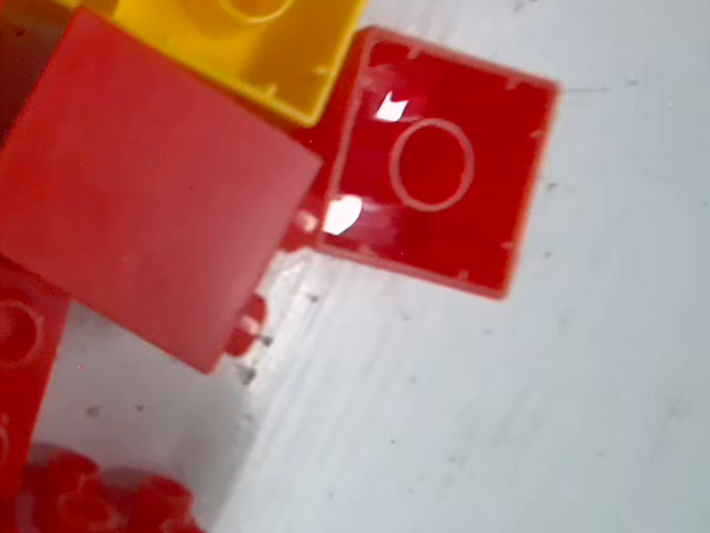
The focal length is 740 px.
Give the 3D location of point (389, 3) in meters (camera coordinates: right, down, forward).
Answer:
(0.005, -0.044, 0.138)

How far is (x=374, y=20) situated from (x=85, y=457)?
0.285 feet

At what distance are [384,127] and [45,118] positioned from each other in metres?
0.051

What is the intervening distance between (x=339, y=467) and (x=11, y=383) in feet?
0.219

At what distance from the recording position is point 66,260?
0.089 metres

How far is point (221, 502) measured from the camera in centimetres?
13.7

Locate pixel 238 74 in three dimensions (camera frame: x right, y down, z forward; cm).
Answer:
(-1.7, -2.7, 11.1)

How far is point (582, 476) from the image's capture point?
6.59 inches

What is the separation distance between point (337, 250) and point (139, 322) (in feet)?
0.106

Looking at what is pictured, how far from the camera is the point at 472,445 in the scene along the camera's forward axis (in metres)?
0.157

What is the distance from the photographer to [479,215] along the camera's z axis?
0.124 m

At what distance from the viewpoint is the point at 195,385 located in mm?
132

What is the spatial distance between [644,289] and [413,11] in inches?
2.63

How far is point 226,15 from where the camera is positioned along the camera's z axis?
105 millimetres

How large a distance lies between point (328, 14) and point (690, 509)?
0.393ft

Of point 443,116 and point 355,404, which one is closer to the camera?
point 443,116

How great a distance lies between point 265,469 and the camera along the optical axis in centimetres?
13.9

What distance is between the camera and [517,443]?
0.527ft

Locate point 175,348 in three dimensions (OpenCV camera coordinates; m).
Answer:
(-0.023, 0.010, 0.096)

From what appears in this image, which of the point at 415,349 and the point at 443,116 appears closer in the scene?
the point at 443,116
